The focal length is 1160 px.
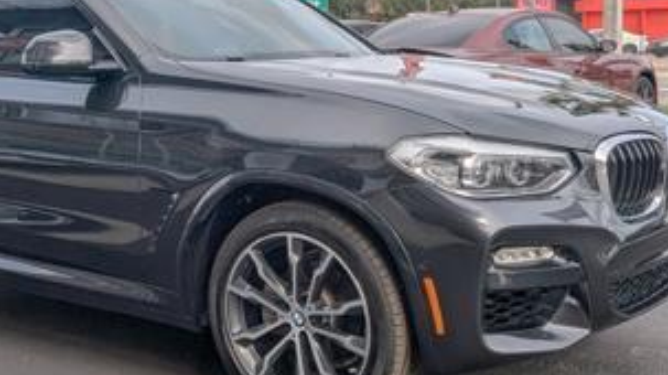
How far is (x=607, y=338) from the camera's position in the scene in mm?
5179

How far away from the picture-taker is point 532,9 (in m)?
12.1

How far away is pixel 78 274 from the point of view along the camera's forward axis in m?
4.55

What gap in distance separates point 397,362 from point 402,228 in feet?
1.47

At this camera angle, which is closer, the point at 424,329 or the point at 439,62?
the point at 424,329

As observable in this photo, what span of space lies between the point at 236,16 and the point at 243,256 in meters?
1.40

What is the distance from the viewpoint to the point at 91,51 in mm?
4429

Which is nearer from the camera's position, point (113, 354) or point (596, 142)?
point (596, 142)

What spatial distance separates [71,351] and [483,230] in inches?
84.1

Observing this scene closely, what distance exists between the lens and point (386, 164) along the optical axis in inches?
148

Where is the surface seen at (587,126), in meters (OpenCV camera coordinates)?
(0.86, -0.21, 4.05)

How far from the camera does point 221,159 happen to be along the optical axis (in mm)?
4064

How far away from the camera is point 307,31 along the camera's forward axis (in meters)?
5.29

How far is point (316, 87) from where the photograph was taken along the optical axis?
4033mm

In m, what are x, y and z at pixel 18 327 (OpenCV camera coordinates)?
(-1.48, 0.66, 5.34)

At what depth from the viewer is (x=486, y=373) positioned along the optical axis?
4682 mm

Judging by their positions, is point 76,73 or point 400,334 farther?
point 76,73

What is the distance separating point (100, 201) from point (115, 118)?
0.33 meters

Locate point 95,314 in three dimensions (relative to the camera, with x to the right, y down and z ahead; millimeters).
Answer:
(-1156, 617, 5539)

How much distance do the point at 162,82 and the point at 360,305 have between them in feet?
3.79

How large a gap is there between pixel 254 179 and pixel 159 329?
1.55m
